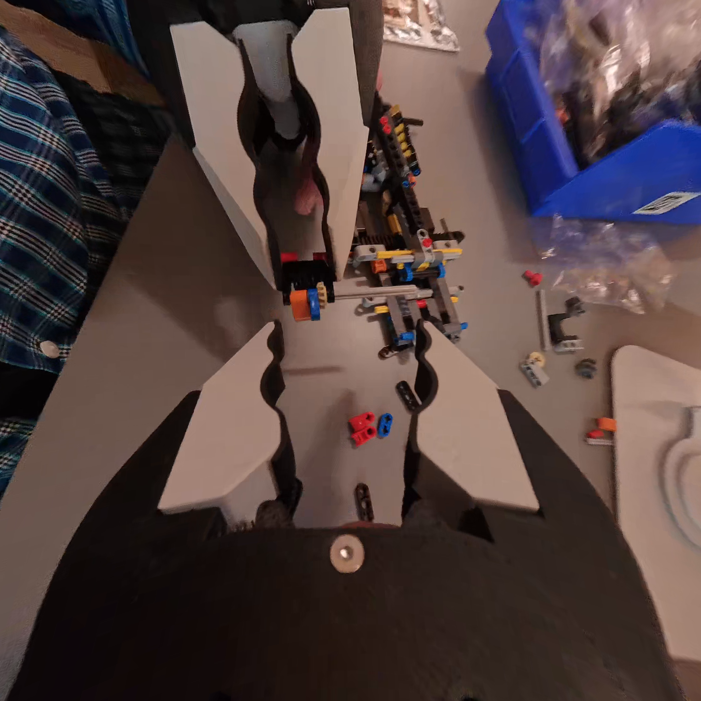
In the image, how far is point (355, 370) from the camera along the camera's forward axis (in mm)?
202

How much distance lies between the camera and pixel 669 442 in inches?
9.81

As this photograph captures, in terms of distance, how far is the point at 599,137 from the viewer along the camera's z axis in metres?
0.243

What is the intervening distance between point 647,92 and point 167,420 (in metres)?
0.373

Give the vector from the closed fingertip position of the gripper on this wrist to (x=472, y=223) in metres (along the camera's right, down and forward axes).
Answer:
(0.109, -0.099, 0.110)

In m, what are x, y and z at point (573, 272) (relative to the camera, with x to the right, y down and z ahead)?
(0.203, -0.071, 0.267)

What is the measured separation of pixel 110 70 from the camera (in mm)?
504

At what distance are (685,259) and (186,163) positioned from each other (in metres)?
0.505

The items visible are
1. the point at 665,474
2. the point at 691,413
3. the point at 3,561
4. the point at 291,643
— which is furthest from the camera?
the point at 691,413

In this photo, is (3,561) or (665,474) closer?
(3,561)

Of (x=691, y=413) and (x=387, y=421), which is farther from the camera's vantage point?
(x=691, y=413)

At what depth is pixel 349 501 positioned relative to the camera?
0.179m

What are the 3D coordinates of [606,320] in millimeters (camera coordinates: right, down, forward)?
(238, -28, 273)

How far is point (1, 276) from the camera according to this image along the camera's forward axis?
133 millimetres

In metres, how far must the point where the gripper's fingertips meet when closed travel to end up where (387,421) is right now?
0.078

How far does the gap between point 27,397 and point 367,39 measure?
0.236 meters

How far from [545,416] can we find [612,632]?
0.217m

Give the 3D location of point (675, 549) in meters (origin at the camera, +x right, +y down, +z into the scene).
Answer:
(0.248, 0.152, 0.224)

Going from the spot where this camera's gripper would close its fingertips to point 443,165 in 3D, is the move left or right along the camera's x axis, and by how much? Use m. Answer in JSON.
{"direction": "right", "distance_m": 0.085}

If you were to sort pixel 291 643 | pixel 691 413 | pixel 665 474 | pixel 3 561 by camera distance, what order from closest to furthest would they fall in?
pixel 291 643, pixel 3 561, pixel 665 474, pixel 691 413

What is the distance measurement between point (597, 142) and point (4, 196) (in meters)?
0.391

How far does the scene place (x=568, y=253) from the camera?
276 mm

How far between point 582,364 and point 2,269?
14.58 inches

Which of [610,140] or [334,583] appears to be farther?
[610,140]

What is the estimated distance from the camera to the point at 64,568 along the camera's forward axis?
0.166 feet

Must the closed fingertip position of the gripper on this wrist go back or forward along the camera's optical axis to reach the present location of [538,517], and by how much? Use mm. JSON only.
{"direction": "back", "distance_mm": 93}

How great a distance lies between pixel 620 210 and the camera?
0.289 meters
